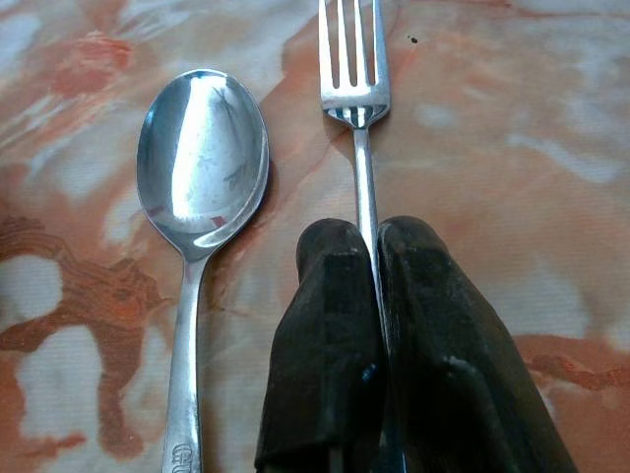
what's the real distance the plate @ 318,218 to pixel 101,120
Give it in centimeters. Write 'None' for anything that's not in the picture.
None

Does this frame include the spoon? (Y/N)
Y

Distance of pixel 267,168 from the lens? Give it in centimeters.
About 11 cm.

